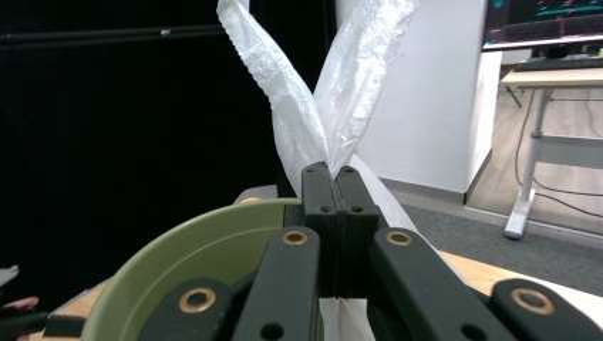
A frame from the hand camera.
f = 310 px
<question>Need depth of the surface at (562,51) from the camera. (in m) A rough figure will do. Number only.</question>
<answer>1.4</answer>
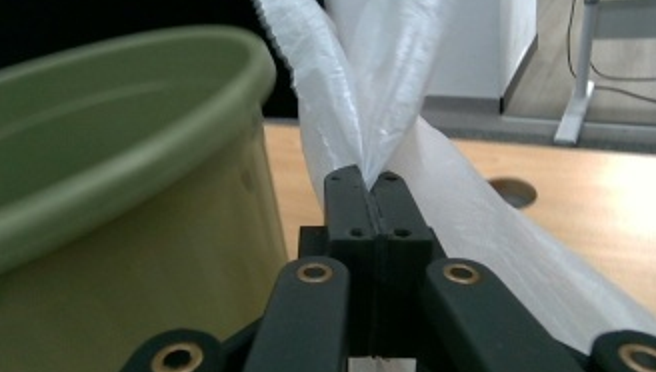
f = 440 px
<question>Need depth of the surface at (575,153) from the camera. (in m) A rough figure will do. Number only.</question>
<answer>0.4</answer>
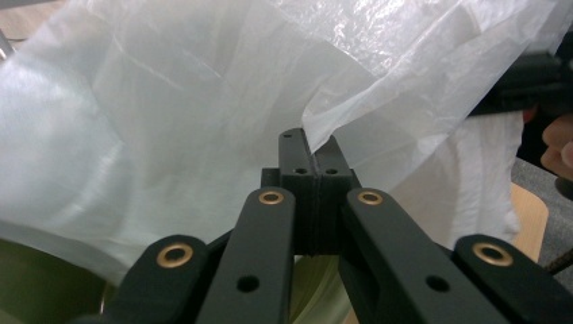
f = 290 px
<question>Need depth of the surface at (495,50) from the camera. (in m) A rough figure will do. Number only.</question>
<answer>0.1</answer>
